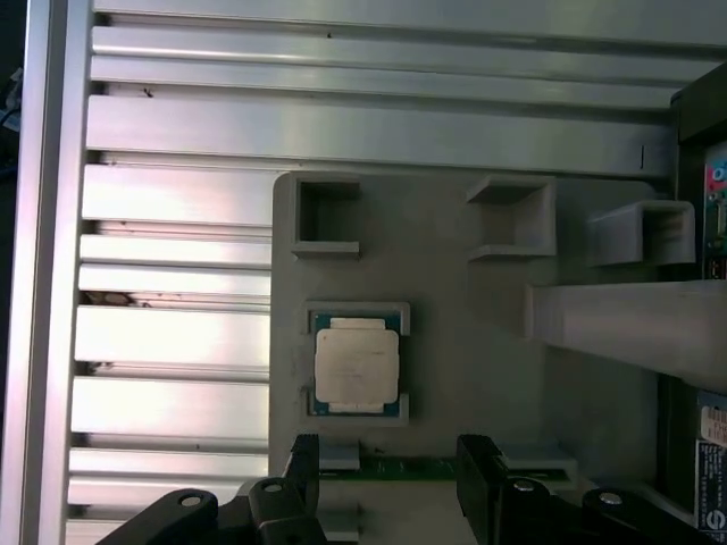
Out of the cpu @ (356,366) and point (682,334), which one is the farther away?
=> cpu @ (356,366)
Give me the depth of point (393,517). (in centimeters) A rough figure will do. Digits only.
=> 25
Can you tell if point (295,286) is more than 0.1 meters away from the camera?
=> yes
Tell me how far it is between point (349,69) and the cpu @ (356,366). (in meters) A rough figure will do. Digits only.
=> 0.17
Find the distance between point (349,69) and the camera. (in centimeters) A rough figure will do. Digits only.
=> 26
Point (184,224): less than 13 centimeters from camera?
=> no
